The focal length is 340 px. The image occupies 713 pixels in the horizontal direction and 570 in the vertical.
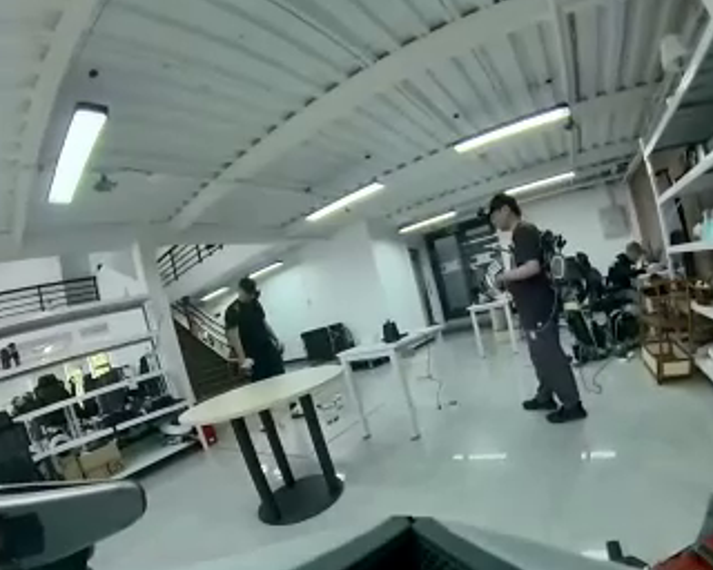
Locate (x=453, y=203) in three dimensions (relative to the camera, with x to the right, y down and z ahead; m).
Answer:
(1.557, -1.377, 5.446)

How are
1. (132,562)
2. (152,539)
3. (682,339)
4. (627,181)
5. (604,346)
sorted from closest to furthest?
1. (132,562)
2. (152,539)
3. (682,339)
4. (604,346)
5. (627,181)

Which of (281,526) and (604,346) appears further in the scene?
(604,346)

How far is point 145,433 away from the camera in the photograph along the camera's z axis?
3.54 m

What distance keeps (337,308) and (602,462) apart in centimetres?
436.6

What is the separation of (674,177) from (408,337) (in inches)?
113.81

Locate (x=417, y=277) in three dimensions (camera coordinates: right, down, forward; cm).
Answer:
(96.5, -13.8, 534.1)

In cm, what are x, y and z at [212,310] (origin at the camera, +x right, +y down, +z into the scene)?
(-256.6, 39.6, 593.1)

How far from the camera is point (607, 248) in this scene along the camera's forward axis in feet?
15.11

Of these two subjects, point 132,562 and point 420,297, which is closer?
point 132,562

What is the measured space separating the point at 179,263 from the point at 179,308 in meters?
0.80

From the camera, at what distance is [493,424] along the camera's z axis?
2162 millimetres

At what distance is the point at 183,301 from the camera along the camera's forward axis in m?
6.00

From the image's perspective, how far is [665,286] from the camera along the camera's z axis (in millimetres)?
1997

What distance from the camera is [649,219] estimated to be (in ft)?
13.76

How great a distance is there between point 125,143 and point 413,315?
163.48 inches

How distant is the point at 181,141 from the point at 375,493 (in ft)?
10.61

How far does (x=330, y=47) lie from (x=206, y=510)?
3.38 m

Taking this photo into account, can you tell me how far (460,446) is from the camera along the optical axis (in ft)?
6.53

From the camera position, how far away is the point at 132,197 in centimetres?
353.6

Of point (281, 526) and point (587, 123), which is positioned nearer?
point (281, 526)

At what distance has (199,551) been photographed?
4.889ft

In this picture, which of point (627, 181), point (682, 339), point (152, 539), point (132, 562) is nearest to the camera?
point (132, 562)
